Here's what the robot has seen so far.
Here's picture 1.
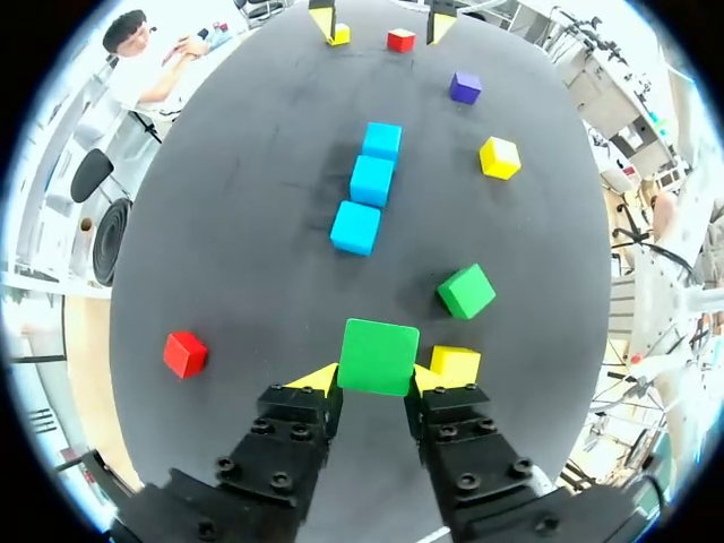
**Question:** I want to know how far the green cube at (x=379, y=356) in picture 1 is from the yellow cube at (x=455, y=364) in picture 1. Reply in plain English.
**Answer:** Around 0.088 metres, point to point.

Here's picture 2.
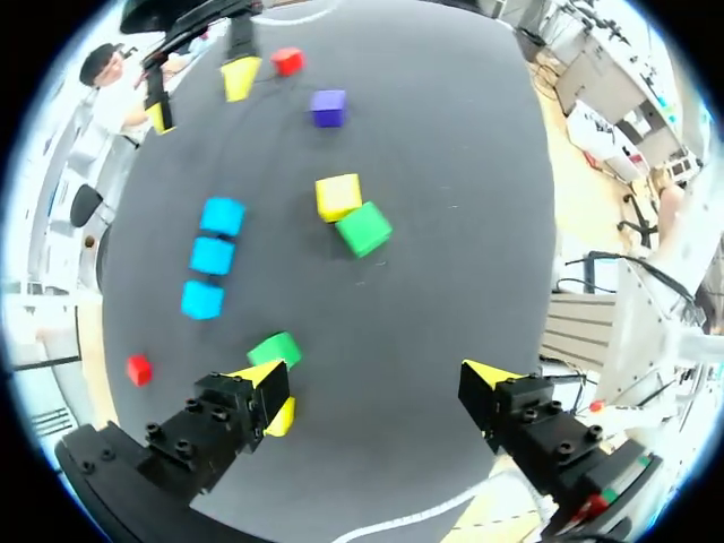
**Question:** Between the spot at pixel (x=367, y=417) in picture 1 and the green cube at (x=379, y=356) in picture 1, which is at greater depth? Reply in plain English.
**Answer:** The spot at pixel (x=367, y=417) in picture 1.

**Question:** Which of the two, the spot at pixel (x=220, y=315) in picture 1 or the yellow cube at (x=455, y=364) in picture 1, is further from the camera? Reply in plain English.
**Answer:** It would be the spot at pixel (x=220, y=315) in picture 1.

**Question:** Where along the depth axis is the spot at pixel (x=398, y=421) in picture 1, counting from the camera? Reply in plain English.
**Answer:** I'd say 0.180 metres.

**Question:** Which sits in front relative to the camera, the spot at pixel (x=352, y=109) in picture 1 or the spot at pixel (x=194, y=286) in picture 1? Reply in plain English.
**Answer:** The spot at pixel (x=194, y=286) in picture 1.

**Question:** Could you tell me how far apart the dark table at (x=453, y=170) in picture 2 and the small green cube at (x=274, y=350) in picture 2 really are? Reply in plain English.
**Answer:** That's roughly 0.235 metres.

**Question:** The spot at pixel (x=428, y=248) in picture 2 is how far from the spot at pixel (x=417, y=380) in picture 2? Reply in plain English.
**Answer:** Approximately 0.122 metres.

